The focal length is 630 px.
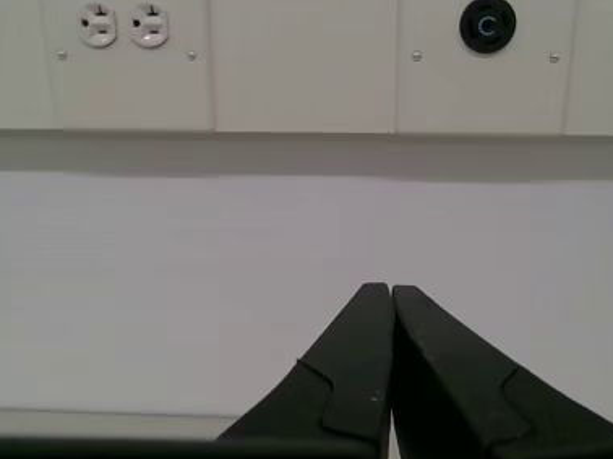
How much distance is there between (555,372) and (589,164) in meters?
0.192

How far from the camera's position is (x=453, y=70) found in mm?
445

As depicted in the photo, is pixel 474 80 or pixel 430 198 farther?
pixel 430 198

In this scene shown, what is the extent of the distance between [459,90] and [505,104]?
35mm

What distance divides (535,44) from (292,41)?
0.566ft

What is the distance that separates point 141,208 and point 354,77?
217 mm

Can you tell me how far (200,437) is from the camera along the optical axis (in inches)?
22.79

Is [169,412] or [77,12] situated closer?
[77,12]

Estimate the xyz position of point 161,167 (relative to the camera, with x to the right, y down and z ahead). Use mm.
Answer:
(-119, -51, 529)

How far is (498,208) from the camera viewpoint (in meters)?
0.514

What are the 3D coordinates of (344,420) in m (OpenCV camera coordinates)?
(0.004, 0.018, 0.062)

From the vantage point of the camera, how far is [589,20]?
0.423 meters

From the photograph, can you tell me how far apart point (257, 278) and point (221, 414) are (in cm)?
14.4

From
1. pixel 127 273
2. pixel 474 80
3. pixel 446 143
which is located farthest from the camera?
pixel 127 273

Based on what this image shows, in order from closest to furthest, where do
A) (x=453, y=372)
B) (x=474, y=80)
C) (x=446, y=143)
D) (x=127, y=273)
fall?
(x=453, y=372) < (x=474, y=80) < (x=446, y=143) < (x=127, y=273)

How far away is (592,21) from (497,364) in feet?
1.387

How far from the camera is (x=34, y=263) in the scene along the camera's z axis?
0.573 m

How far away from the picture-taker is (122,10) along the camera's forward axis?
1.483 feet

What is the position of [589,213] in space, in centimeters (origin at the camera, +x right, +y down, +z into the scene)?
(23.4, -1.3, 50.8)

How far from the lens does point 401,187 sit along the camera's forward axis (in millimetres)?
516

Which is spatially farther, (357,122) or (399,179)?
(399,179)

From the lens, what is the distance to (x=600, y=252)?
51.9 centimetres

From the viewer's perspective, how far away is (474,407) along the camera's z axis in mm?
64
